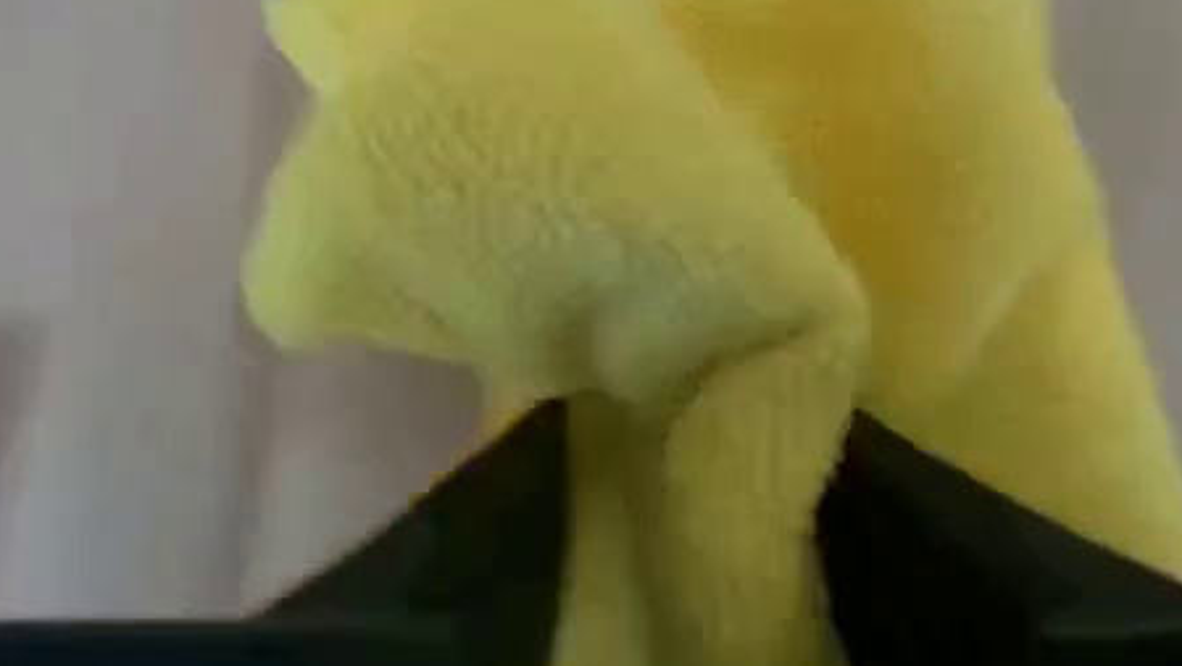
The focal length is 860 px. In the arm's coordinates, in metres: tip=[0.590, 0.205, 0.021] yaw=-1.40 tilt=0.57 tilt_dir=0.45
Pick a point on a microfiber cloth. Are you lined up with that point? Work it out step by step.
Microfiber cloth: pixel (680, 182)
Spot straight below the gripper: (693, 441)
Offset right in the image ≈ 0.001 m
Offset up in the image ≈ 0.025 m
Image right, in the arm's axes = (cos(yaw), sin(yaw)) = (cos(-1.40), sin(-1.40)) = (0.170, -0.985)
Image up, in the arm's axes = (-sin(yaw), cos(yaw)) = (0.985, 0.170)
Move = offset right × image right + offset up × image up = 0.001 × (0.170, -0.985) + 0.025 × (0.985, 0.170) = (0.025, 0.003) m
Goal = tip + move = (0.590, 0.205) + (0.025, 0.003) = (0.615, 0.208) m
Distance to move = √(0.025² + 0.003²) = 0.025 m
Lined up (within 0.02 m)? 0.025 ≥ 0.02, so no
